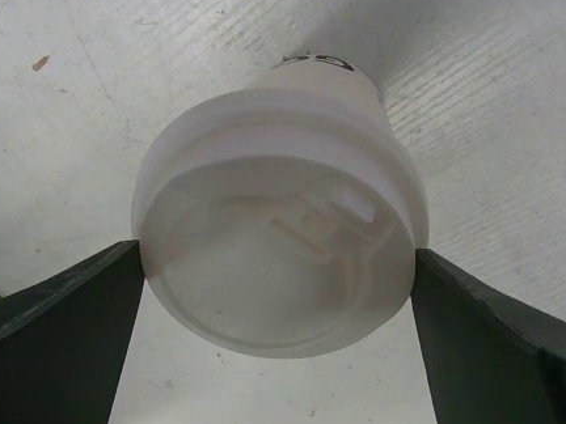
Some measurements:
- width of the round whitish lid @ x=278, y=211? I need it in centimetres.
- My estimate is 8.3 centimetres.
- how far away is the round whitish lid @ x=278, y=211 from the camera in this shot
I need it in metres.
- 0.135 metres.
